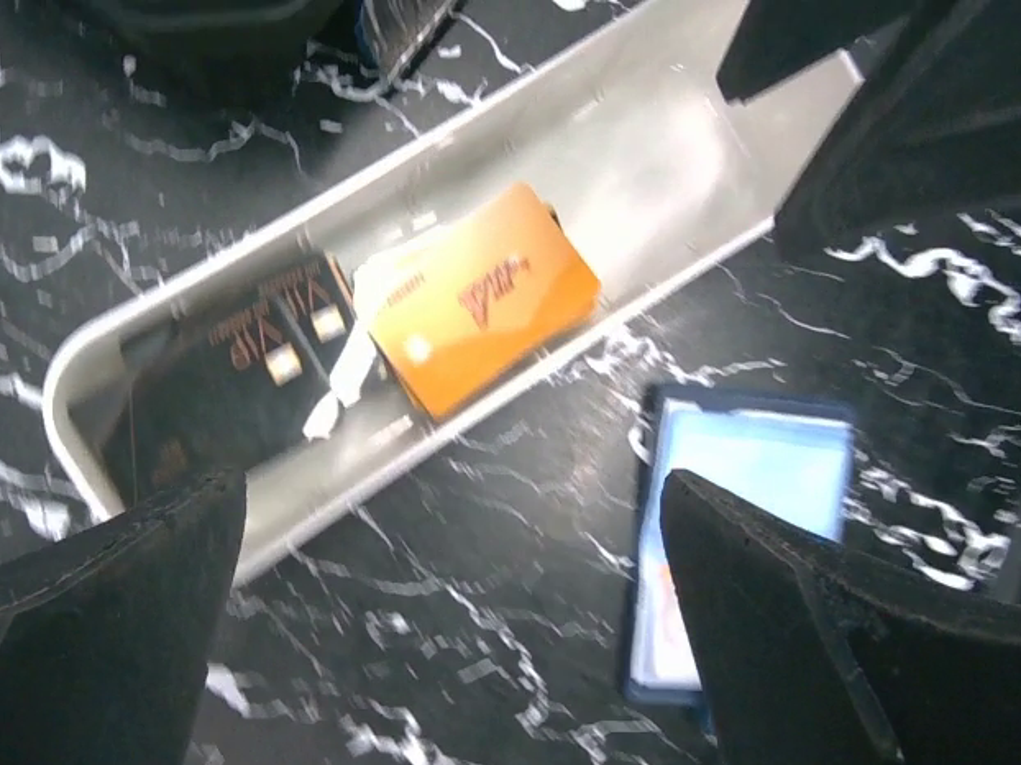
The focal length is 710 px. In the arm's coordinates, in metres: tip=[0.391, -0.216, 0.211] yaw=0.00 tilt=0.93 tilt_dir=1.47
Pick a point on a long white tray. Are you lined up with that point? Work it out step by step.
Long white tray: pixel (663, 168)
Going straight down, the gripper lands at: (410, 461)
Error right in the picture ≈ 0.131 m
Error up in the picture ≈ 0.144 m
Picture right, in the arm's axes = (cos(yaw), sin(yaw)) = (cos(0.00), sin(0.00)) = (1.000, 0.000)
Picture up, in the arm's axes = (-sin(yaw), cos(yaw)) = (0.000, 1.000)
Move = error right · picture right + error up · picture up = 0.131 · (1.000, 0.000) + 0.144 · (0.000, 1.000) = (0.131, 0.144) m
Target = tip + move = (0.391, -0.216) + (0.131, 0.144) = (0.522, -0.072) m
Distance to move = √(0.131² + 0.144²) = 0.195 m
Lined up (within 0.02 m)? 0.195 ≥ 0.02, so no
